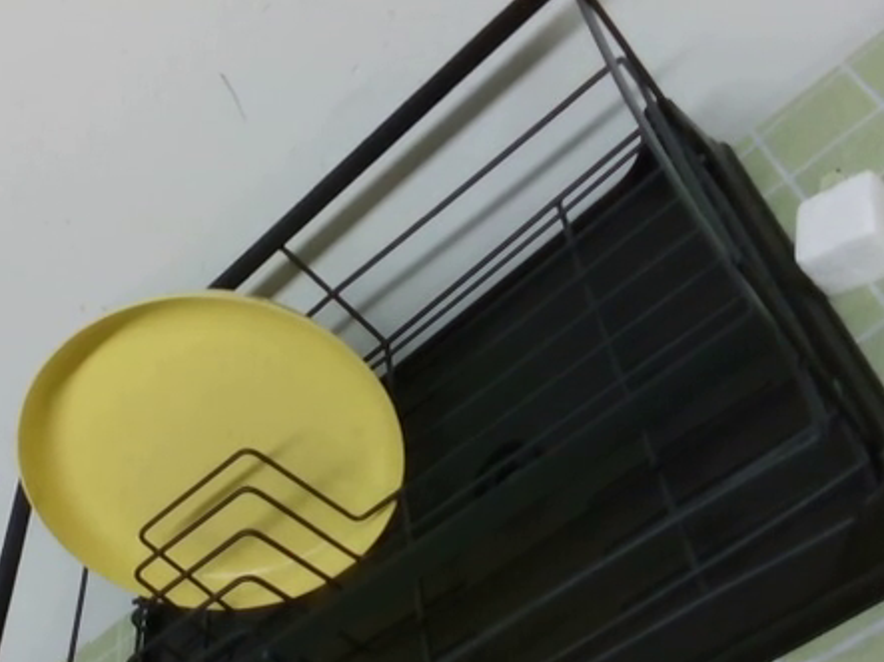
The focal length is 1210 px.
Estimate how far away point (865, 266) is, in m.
0.494
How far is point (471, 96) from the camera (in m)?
0.617
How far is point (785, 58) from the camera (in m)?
0.606
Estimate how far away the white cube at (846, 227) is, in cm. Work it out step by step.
Actual size ≈ 4.3 cm
Opposite edges: (828, 191), (873, 280)
Size in the image = √((873 - 828)² + (280 - 191)²) = 100 px
Depth = focal length × actual size / size in the image = 1210 × 4.3 / 100 = 52.0 cm
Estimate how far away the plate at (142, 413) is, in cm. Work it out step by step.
Actual size ≈ 19.1 cm
Opposite edges: (18, 449), (402, 449)
Size in the image = 402 - 18 = 384 px
Depth = focal length × actual size / size in the image = 1210 × 19.1 / 384 = 60.2 cm
